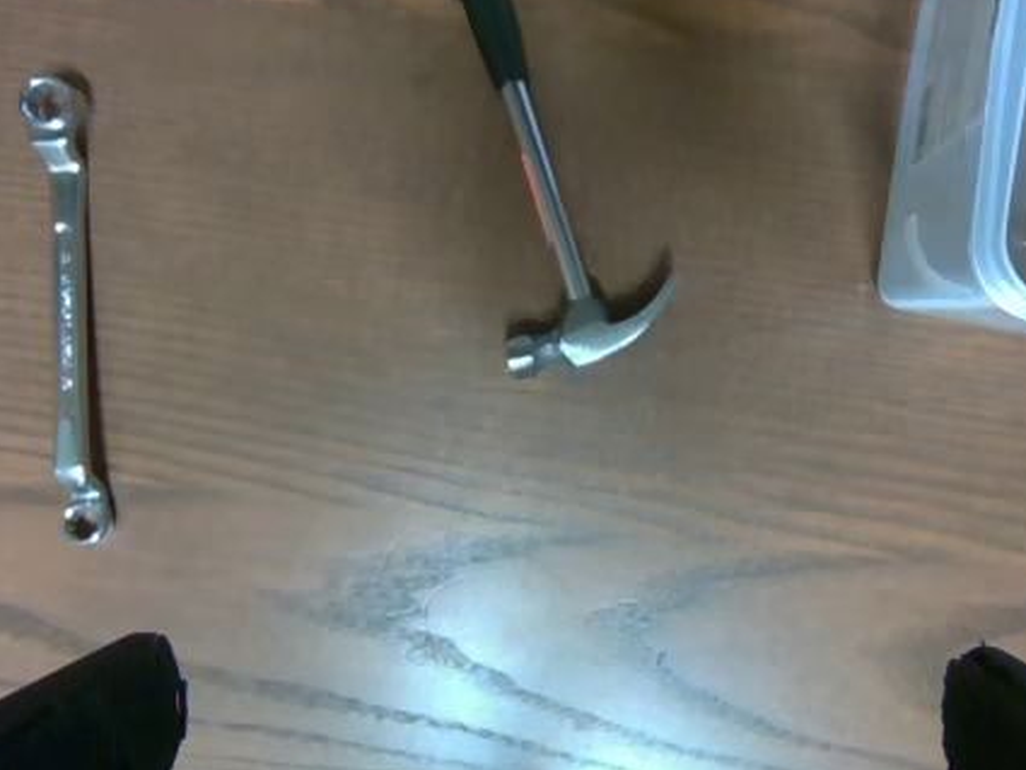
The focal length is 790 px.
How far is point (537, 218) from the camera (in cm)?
28.5
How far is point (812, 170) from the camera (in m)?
0.286
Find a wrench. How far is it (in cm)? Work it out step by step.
Pixel: (54, 105)
Edge pixels: (52, 77), (97, 540)
Apparent size = √((97 - 52)² + (540 - 77)²) = 465 px
Physical size ≈ 16.8 cm
Depth = focal length · physical size / apparent size = 790 · 16.8 / 465 = 28.5 cm
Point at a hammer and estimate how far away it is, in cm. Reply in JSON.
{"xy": [590, 336], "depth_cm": 27.5}
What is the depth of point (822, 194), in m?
0.286
